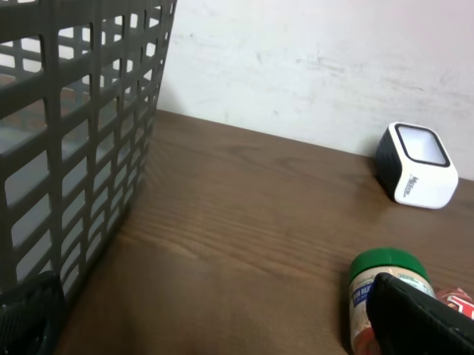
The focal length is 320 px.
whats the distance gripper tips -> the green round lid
0.240 m
